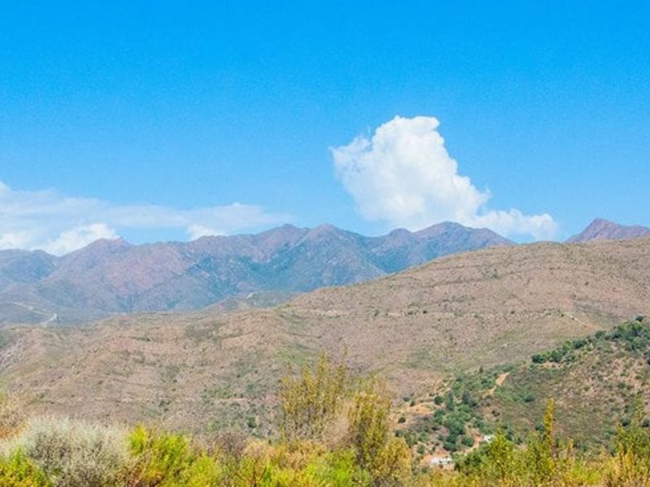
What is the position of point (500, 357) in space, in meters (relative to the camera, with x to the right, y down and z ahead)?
(17.31, 11.59, 76.70)

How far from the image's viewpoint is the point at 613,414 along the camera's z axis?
47.1m

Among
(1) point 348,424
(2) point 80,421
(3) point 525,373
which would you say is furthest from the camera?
(3) point 525,373

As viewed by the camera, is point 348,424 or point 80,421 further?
point 348,424

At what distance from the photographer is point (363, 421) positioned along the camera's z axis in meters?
21.4

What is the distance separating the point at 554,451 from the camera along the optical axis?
58.0ft

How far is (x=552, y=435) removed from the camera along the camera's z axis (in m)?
15.2

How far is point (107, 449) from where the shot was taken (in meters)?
9.96

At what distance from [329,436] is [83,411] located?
173ft

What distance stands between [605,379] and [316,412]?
120 ft

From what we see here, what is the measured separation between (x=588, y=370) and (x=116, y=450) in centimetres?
5125

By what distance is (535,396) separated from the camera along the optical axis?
54.7m

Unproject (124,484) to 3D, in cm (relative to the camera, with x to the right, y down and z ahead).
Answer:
(-258, 312, 957)

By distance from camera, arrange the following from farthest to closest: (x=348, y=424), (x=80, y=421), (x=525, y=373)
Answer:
(x=525, y=373) → (x=348, y=424) → (x=80, y=421)

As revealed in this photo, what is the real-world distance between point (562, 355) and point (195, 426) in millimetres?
30150

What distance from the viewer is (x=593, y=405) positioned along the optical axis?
49648 mm

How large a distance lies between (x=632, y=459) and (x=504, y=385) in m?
45.6

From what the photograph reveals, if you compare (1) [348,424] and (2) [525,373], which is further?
(2) [525,373]

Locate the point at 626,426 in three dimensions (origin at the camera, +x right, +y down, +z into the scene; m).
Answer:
(6.53, 4.06, 16.78)

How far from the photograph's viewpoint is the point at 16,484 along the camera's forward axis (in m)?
8.60

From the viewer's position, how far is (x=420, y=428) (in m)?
52.6

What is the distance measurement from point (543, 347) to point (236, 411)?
30.0 meters
